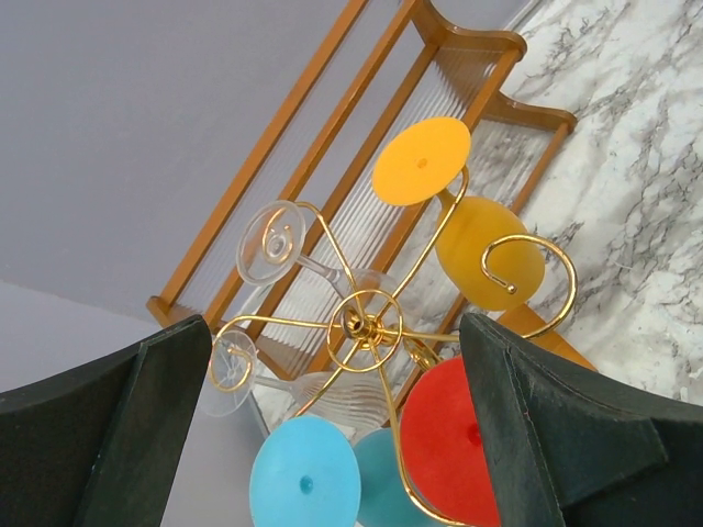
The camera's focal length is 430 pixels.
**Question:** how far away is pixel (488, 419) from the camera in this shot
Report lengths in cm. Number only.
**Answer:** 12.2

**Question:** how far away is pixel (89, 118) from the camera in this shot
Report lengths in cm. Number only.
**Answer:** 53.5

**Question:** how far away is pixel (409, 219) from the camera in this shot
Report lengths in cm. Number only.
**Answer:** 50.2

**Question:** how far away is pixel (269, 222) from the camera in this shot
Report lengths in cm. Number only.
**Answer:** 33.7

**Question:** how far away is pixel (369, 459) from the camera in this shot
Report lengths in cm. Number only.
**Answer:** 29.9

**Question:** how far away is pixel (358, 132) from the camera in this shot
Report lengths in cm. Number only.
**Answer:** 60.5

